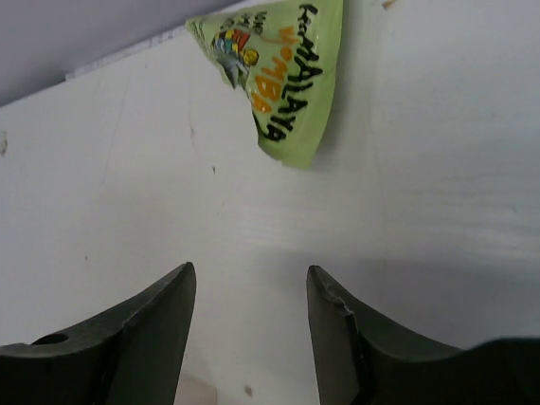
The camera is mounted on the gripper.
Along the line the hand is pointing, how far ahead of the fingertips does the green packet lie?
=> Roughly 8.0cm
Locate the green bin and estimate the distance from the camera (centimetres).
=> No green bin in view
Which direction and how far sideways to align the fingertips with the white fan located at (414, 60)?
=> Not visible
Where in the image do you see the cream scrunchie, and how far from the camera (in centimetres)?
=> Not visible
